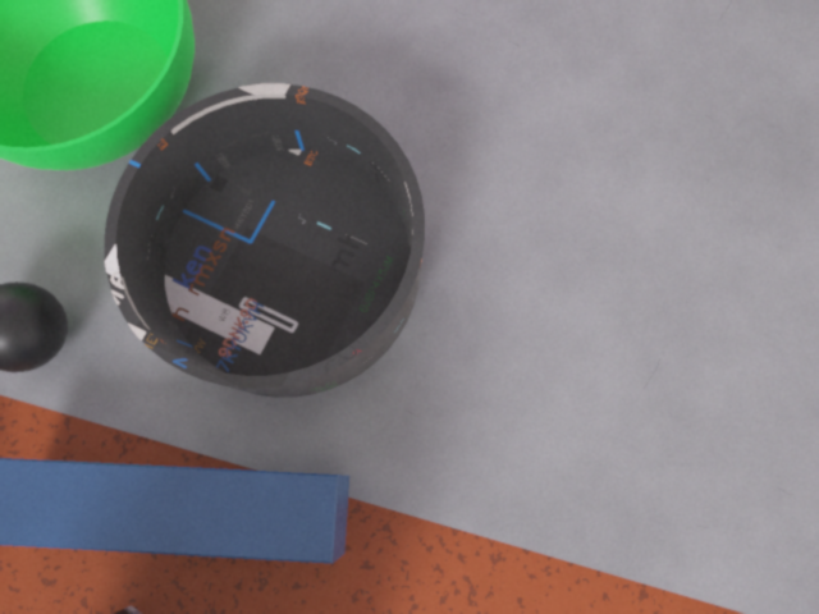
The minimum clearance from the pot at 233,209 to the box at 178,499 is 29 mm.
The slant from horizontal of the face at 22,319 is 35 deg.
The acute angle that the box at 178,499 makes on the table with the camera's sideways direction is 3 deg.
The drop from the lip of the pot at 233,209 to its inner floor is 45 mm.
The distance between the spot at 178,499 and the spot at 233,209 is 130 mm.
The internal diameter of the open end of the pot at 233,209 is 114 mm.
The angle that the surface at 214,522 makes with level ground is 0 deg.
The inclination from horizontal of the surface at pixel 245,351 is 0 deg.
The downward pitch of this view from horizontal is 76 deg.
